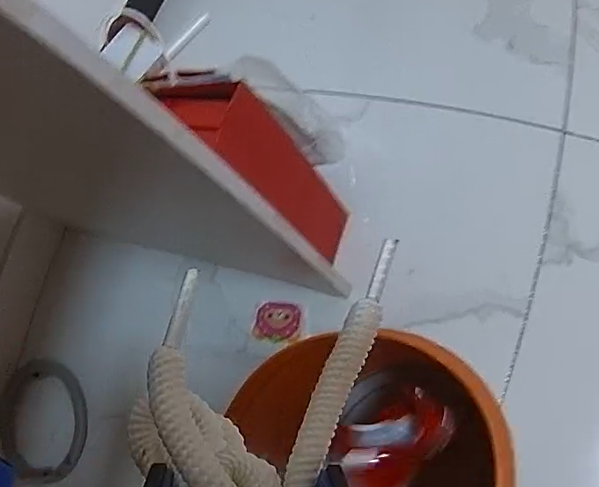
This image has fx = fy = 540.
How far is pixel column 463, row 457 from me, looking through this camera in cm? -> 52.5 cm
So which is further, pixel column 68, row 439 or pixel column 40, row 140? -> pixel column 68, row 439
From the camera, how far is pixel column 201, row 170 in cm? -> 38.4 cm
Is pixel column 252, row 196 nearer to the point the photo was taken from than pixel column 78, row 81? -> no
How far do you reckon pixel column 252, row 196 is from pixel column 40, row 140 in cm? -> 18.3 cm
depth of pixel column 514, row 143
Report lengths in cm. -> 65.6 cm
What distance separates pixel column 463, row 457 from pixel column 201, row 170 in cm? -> 39.6 cm
